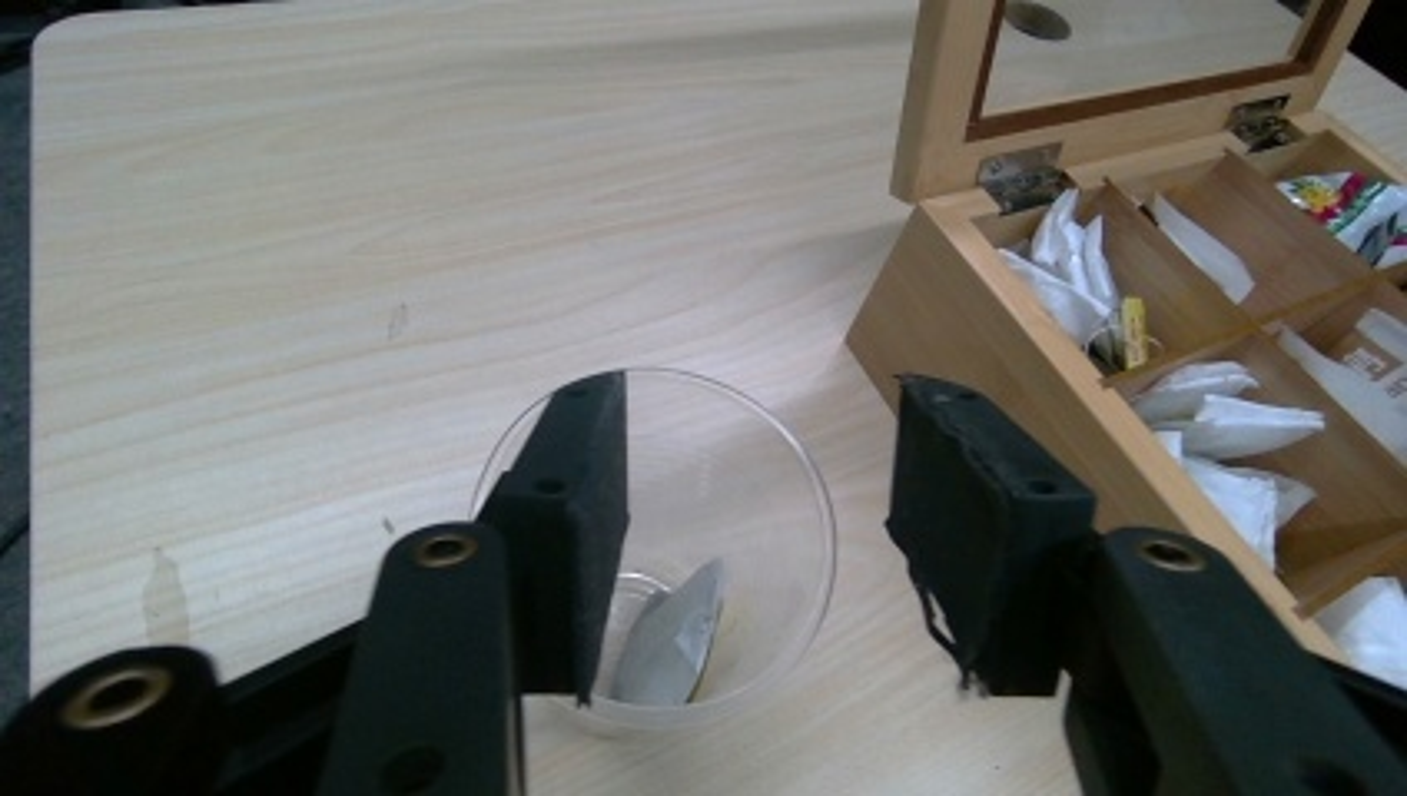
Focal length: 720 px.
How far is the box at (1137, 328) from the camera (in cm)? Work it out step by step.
Actual span ≈ 17.4 cm
Edges: (854, 328), (1352, 328)
Span in pixels = 1352 − 854 = 498 px
Depth = focal length × actual span ÷ span in pixels = 720 × 17.4 ÷ 498 = 25.2 cm
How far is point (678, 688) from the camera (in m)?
0.16
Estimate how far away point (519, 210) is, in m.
0.31
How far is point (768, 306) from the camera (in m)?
0.30
